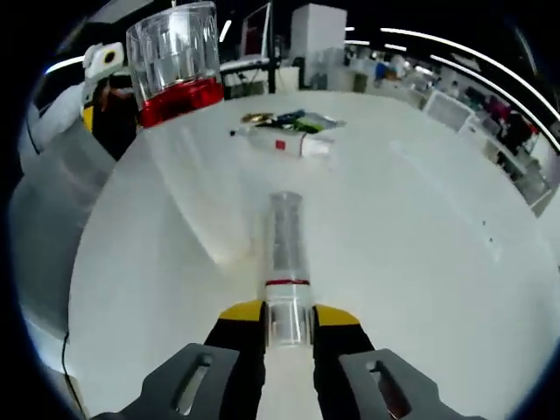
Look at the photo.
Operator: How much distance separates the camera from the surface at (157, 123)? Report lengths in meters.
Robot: 0.049
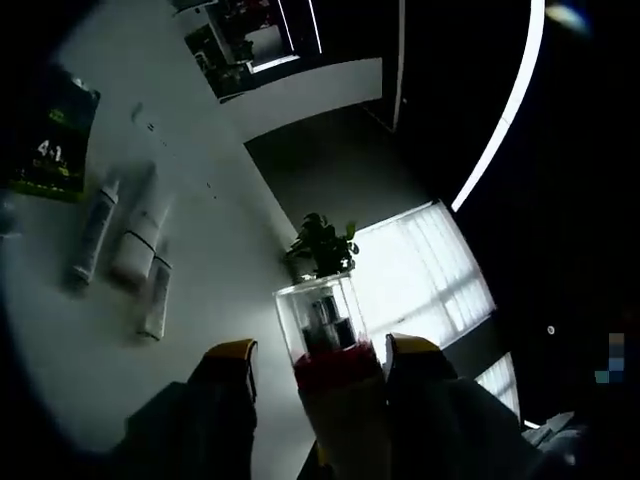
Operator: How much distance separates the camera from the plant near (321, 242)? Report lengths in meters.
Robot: 0.951
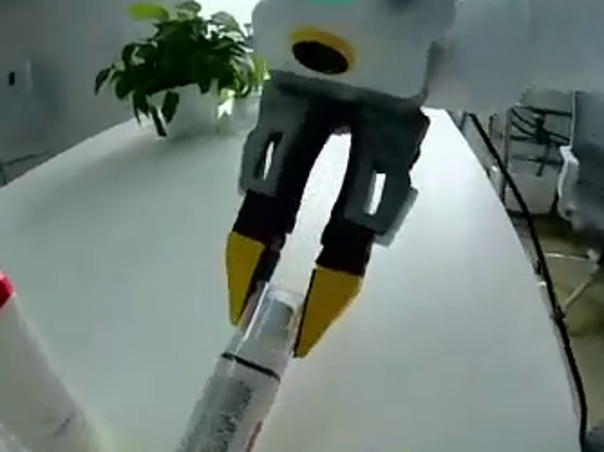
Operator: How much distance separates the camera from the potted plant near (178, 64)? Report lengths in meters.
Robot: 0.753
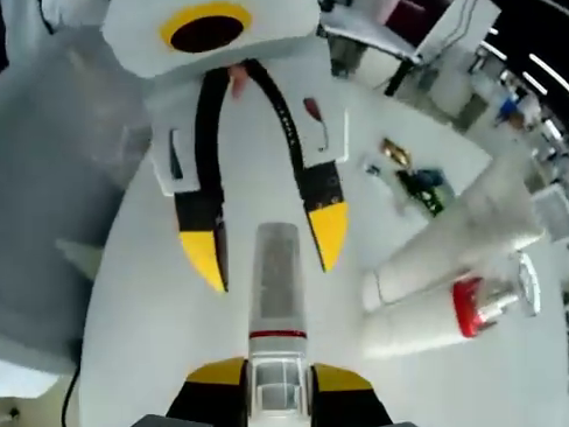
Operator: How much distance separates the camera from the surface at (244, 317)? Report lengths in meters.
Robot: 0.197
